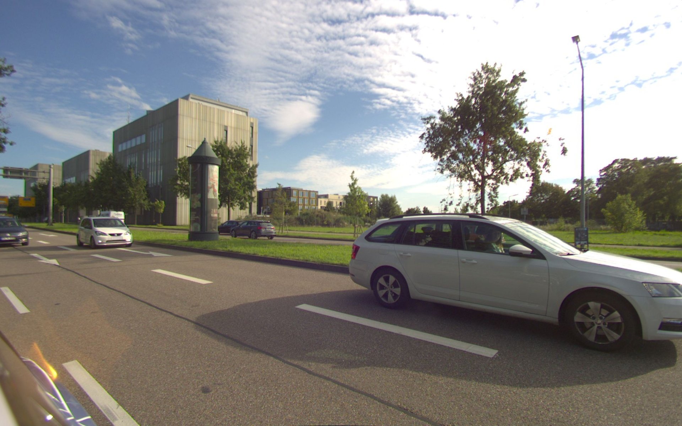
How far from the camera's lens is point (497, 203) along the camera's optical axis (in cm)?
2410

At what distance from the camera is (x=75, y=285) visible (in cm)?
785

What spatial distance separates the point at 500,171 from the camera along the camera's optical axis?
74.2 feet

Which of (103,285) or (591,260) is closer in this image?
(591,260)

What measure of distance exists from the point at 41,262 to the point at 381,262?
12744 millimetres

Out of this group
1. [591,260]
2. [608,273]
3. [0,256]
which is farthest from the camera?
[0,256]

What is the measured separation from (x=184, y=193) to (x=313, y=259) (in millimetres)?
41280

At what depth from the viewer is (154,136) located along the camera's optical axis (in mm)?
74245

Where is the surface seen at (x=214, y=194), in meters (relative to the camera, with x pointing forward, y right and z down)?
(18.66, -6.41, -0.87)

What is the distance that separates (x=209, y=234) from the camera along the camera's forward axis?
1836 centimetres

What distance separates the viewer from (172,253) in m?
15.0

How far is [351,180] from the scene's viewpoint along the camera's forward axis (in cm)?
2859

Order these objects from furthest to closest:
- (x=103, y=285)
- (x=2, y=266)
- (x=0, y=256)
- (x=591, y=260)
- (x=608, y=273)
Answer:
(x=0, y=256) → (x=2, y=266) → (x=103, y=285) → (x=591, y=260) → (x=608, y=273)

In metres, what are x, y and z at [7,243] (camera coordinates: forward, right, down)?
(18.26, -16.90, 1.58)

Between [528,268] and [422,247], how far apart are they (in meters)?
1.78

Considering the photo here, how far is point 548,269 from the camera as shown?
4.11 meters

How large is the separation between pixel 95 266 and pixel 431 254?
35.2 ft

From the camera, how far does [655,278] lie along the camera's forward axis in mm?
3801

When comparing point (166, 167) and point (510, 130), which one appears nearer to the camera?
point (510, 130)

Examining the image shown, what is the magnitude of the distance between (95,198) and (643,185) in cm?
11107

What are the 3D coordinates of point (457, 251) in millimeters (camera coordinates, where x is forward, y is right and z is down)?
(4820, 1656, 519)

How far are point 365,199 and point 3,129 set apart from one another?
74.0ft

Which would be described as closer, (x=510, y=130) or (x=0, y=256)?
(x=0, y=256)
